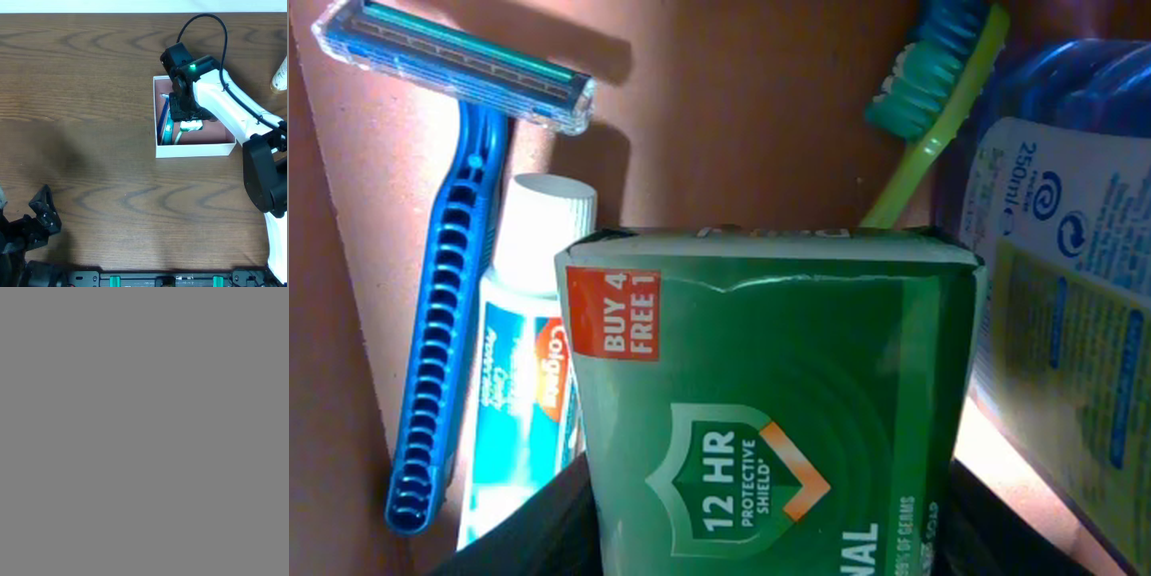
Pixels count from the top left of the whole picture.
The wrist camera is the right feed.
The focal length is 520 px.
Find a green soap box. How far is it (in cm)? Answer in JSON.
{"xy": [773, 402], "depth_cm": 6.2}
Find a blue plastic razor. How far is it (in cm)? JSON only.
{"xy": [446, 322], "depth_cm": 10.8}
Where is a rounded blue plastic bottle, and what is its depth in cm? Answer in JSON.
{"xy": [1124, 240], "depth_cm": 6.5}
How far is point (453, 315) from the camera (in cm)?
10.7
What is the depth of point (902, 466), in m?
0.064
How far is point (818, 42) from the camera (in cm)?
10.4
